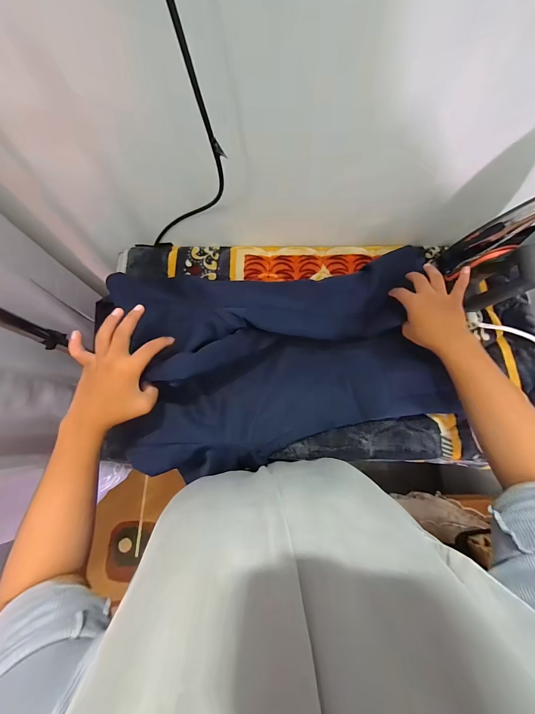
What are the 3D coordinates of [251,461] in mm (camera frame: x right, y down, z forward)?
(-25, 156, 404)

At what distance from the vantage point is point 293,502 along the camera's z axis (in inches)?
10.09

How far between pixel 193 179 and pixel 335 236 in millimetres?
276

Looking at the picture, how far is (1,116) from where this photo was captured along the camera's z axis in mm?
355

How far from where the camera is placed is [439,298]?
0.398 metres

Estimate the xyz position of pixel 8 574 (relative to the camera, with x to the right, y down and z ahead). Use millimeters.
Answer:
(-266, 224, 279)

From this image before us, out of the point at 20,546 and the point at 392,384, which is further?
the point at 392,384

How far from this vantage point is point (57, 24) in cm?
27.4

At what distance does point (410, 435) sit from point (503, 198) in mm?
411

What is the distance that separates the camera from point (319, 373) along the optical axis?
432mm

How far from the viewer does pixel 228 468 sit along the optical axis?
1.330 ft

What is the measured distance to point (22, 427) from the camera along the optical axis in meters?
0.486

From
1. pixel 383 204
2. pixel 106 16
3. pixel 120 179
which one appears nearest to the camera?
pixel 106 16

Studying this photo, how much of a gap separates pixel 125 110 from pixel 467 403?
57.3 cm

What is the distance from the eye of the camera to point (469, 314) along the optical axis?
480 mm

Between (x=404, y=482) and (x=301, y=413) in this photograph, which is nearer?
(x=301, y=413)

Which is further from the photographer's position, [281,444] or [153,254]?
[153,254]

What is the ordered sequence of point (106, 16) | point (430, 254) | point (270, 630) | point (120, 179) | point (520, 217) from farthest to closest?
1. point (430, 254)
2. point (120, 179)
3. point (520, 217)
4. point (106, 16)
5. point (270, 630)

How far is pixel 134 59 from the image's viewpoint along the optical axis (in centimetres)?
31.7

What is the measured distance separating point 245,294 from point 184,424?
256mm

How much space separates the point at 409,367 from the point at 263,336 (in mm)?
224

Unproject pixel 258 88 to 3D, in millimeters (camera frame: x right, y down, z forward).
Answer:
(-14, -416, 420)

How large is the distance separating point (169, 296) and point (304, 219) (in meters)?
0.294
